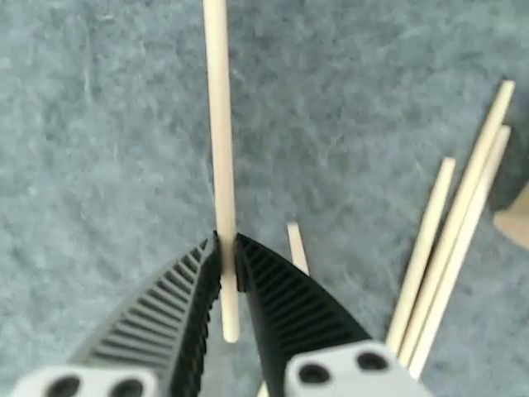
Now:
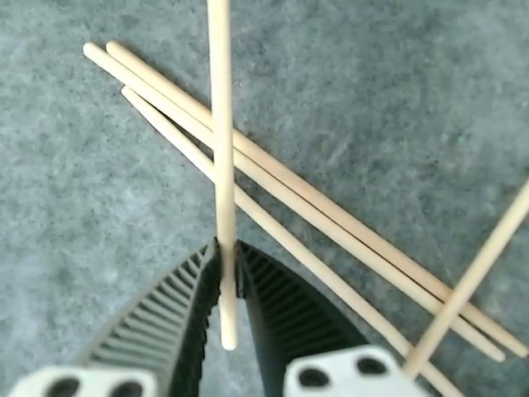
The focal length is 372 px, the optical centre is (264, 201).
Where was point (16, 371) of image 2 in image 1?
out of view
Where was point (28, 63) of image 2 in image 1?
out of view
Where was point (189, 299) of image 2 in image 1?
on the gripper
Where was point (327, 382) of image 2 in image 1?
on the gripper
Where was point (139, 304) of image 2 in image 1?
on the gripper
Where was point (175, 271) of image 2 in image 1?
on the gripper
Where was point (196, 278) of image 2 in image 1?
on the gripper
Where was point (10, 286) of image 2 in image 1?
out of view
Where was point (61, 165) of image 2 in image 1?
out of view
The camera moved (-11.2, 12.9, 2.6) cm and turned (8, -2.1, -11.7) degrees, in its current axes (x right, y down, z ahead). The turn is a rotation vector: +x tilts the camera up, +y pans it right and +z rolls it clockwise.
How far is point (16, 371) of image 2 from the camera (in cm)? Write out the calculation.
Same point in image 1: out of view, so can't triangulate
Depth ~ 16.3 cm
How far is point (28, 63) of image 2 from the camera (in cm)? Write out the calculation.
Same point in image 1: out of view, so can't triangulate
Depth ~ 15.0 cm
